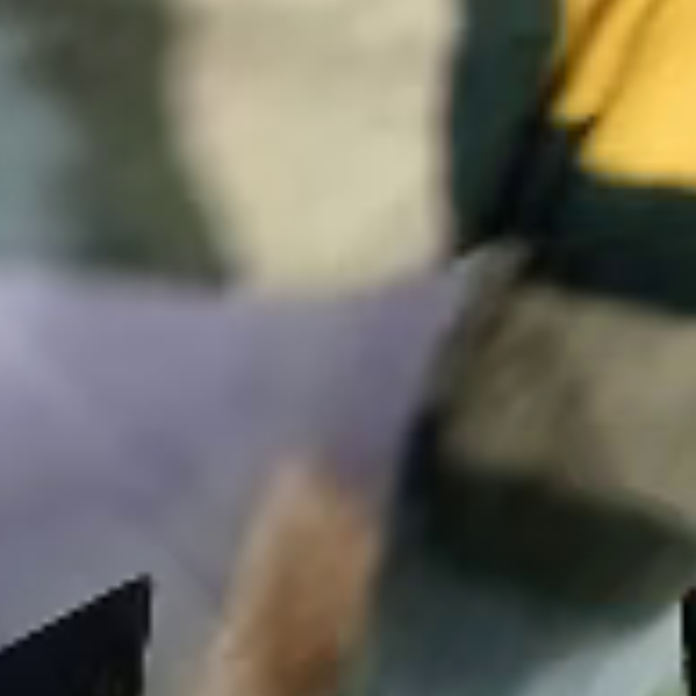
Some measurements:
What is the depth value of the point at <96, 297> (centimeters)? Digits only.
18.1

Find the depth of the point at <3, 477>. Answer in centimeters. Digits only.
18.7

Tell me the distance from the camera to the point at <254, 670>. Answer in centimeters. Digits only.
21.8

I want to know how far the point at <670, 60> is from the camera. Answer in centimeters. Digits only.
19.1

